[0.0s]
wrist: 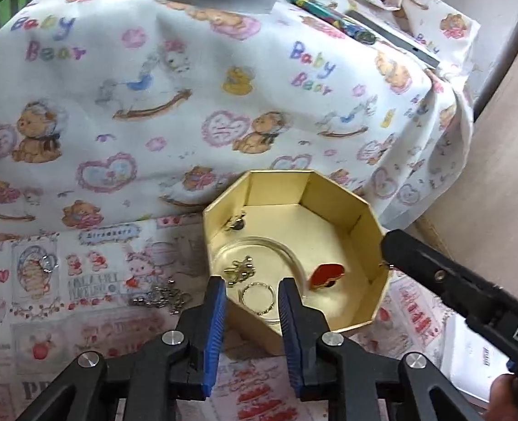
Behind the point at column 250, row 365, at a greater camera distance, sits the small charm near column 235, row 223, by 5.4 centimeters.
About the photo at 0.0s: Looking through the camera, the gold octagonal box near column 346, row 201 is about 20.8 centimeters away.
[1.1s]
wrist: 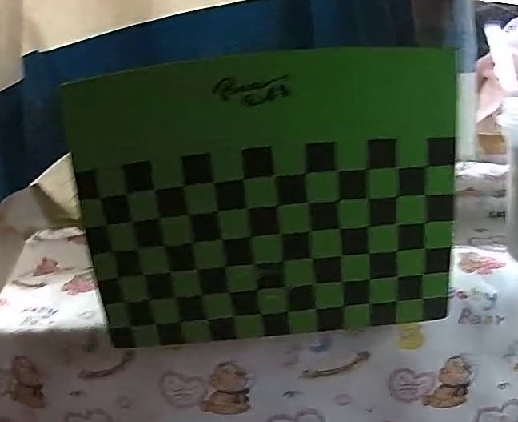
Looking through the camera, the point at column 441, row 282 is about 22.5 centimeters away.
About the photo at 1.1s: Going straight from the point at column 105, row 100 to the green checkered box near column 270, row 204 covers 8.8 centimeters.
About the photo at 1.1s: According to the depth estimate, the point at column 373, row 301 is 22.9 centimeters from the camera.
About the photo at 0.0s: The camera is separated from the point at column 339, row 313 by 18.2 centimeters.
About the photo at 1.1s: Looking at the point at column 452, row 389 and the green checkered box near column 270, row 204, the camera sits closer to the green checkered box near column 270, row 204.
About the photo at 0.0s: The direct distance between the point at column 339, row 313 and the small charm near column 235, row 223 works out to 9.9 centimeters.
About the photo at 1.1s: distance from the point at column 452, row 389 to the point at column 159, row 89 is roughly 23.3 centimeters
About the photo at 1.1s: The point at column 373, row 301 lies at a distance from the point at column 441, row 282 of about 3.5 centimeters.
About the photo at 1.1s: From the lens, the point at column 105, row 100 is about 20.5 centimeters away.
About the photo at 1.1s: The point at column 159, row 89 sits 20.3 centimeters from the camera.
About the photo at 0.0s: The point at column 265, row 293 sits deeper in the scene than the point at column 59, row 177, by 5.1 centimeters.
